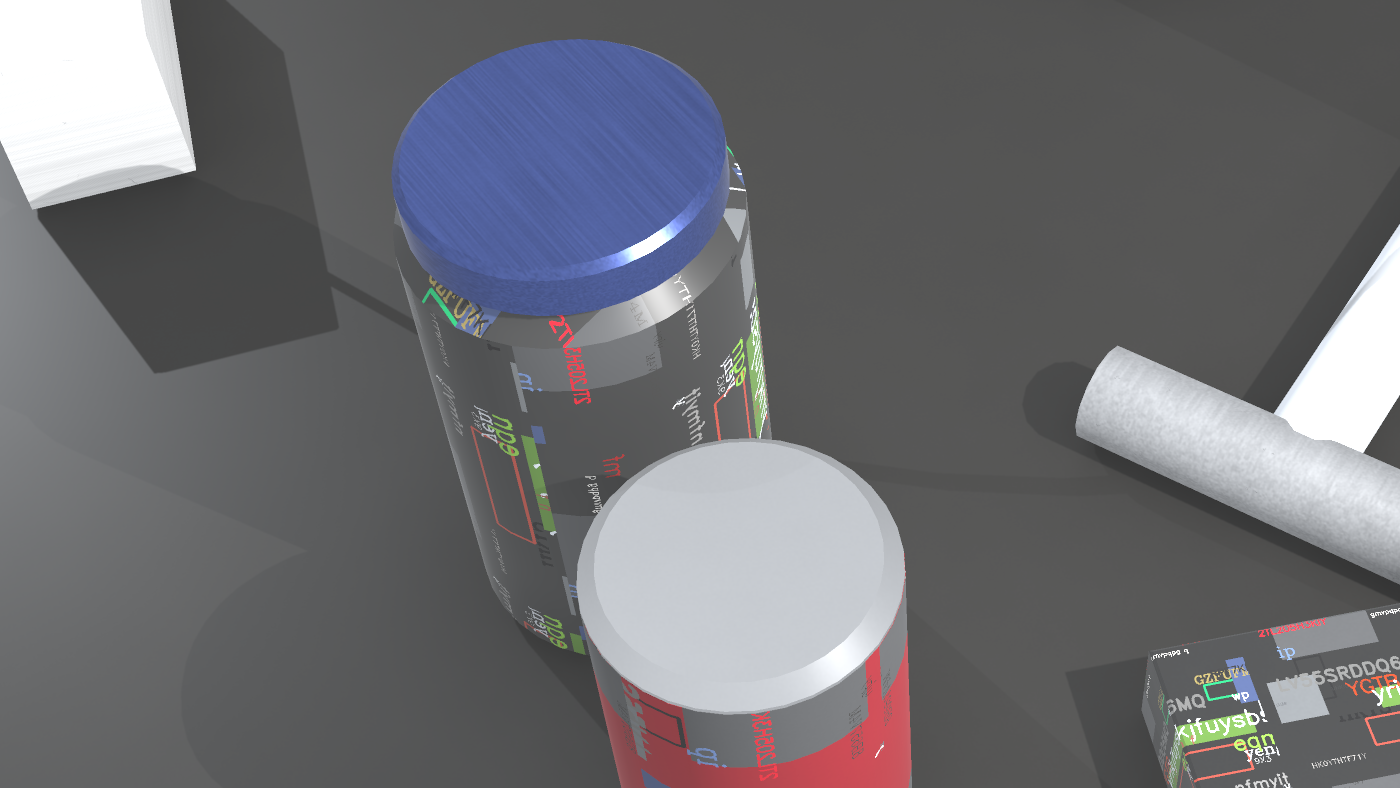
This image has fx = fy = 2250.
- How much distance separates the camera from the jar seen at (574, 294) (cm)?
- 46.9 cm
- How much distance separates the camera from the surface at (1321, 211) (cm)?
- 65.4 cm
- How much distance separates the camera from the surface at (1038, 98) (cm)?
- 69.3 cm
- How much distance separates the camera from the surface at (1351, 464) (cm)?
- 56.5 cm
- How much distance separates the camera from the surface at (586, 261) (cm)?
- 46.5 cm
